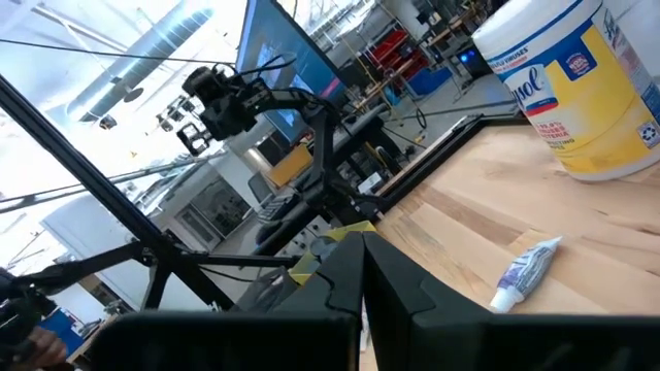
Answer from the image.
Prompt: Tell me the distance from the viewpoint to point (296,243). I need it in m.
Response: About 1.139 m

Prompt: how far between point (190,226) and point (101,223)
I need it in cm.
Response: About 113.5 cm

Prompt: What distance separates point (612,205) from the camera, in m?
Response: About 0.332 m

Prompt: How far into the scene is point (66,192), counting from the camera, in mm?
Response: About 3830 mm

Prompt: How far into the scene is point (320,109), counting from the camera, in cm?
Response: About 89.3 cm

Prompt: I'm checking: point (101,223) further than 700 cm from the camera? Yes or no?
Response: No

